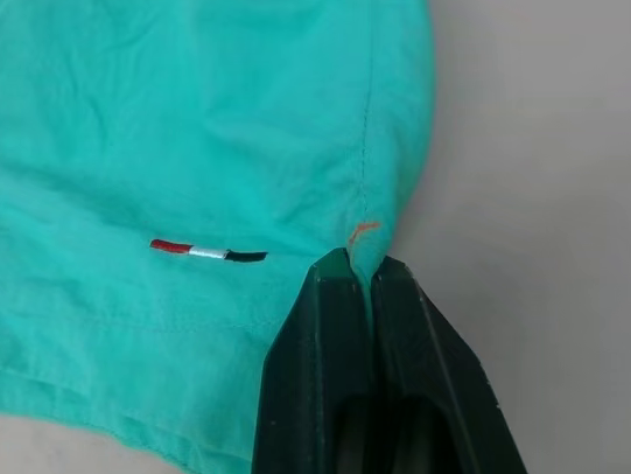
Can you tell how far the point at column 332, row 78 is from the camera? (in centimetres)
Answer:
About 11.8 cm.
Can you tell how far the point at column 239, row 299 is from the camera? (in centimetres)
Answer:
About 11.4 cm.
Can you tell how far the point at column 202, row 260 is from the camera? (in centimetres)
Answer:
About 12.4 cm.
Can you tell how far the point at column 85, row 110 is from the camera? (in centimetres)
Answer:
About 16.1 cm.
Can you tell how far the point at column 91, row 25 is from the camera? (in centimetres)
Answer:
About 16.6 cm.
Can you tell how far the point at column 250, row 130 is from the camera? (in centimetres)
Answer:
About 12.7 cm.
